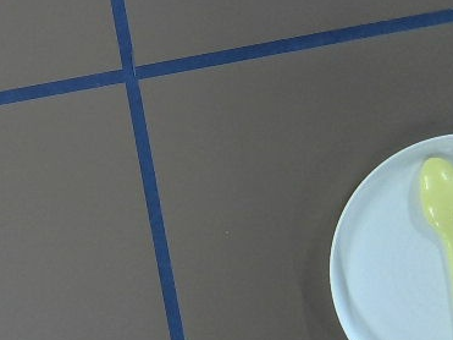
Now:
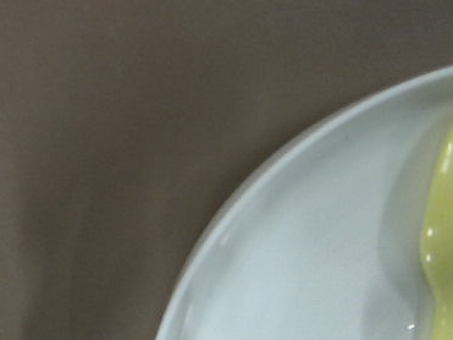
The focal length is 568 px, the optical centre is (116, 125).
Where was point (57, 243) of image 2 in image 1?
[306, 239]
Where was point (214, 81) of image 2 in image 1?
[353, 165]
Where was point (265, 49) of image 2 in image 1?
[369, 149]
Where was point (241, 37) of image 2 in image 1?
[358, 147]
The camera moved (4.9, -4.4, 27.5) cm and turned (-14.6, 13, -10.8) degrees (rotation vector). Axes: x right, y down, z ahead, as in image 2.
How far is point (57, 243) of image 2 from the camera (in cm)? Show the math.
Match in image 1: (306, 239)
Lens distortion: small
Corrected for the turn = (306, 239) rotated by (14.6, -13, 10.8) degrees = (158, 111)
Parallax in y = 111 - 243 = -132 px
Pixels from centre = 111 - 125 = -14 px
Depth = (focal length * move down - pixels from centre * move ahead) / parallax = (568 * (-4.4) - (-14) * 27.5) / (-132) = (-2499.2 - (-385)) / (-132) = -2114.2 / (-132) = 16.0 cm
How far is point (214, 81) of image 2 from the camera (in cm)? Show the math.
Match in image 1: (353, 165)
Lens distortion: small
Corrected for the turn = (353, 165) rotated by (14.6, -13, 10.8) degrees = (216, 51)
Parallax in y = 51 - 81 = -30 px
Pixels from centre = 51 - 125 = -74 px
Depth = (focal length * move down - pixels from centre * move ahead) / parallax = (568 * (-4.4) - (-74) * 27.5) / (-30) = (-2499.2 - (-2035)) / (-30) = -464.2 / (-30) = 15.5 cm
